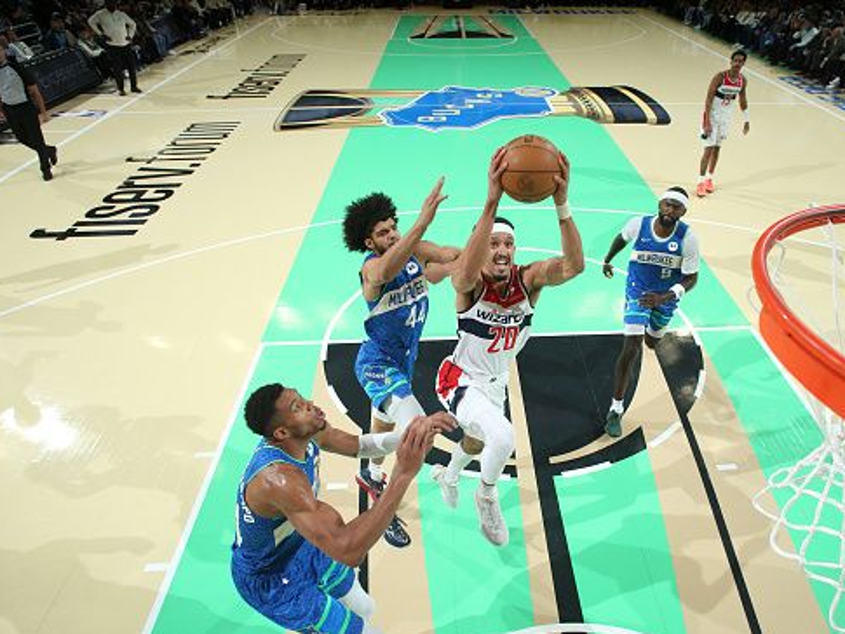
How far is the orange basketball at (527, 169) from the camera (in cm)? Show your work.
Opposite edges: (531, 134), (531, 203)
Real size ≈ 32.6 cm
Size in the image = 203 - 134 = 69 px
Focal length ≈ 650 px
Depth = focal length × real size / size in the image = 650 × 32.6 / 69 = 307.1 cm
